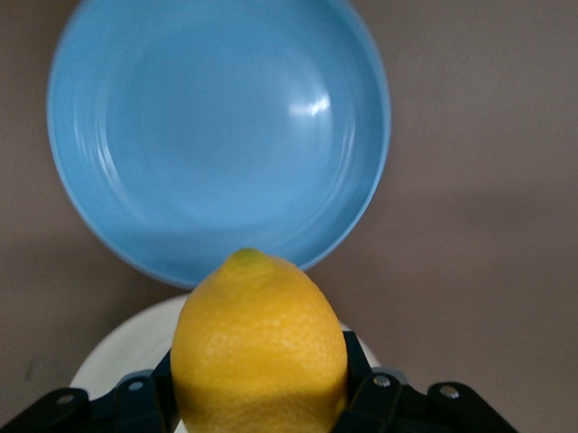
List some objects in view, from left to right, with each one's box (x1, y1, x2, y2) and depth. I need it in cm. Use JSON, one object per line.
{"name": "blue plate", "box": [48, 0, 390, 289], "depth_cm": 22.3}
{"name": "white plate", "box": [70, 294, 379, 400], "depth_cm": 22.7}

